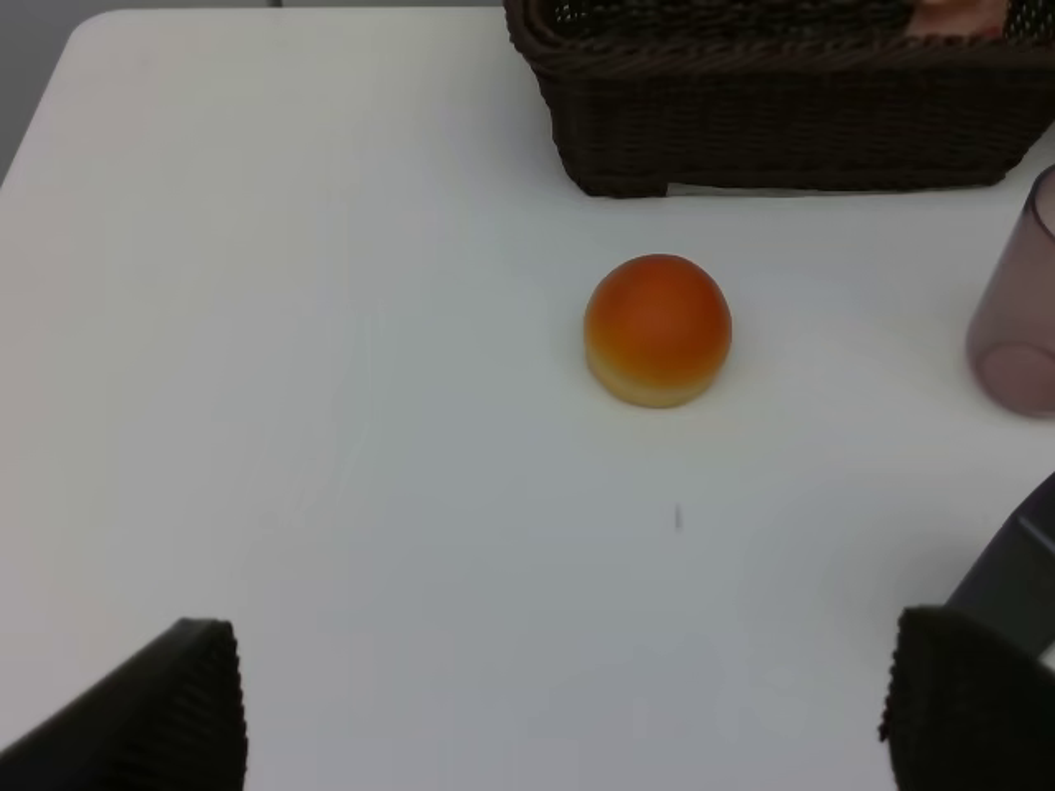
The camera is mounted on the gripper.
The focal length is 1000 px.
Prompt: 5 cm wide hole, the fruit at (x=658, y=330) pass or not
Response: no

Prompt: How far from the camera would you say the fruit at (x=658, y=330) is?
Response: 42.4 cm

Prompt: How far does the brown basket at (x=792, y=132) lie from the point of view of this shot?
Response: 48.3 cm

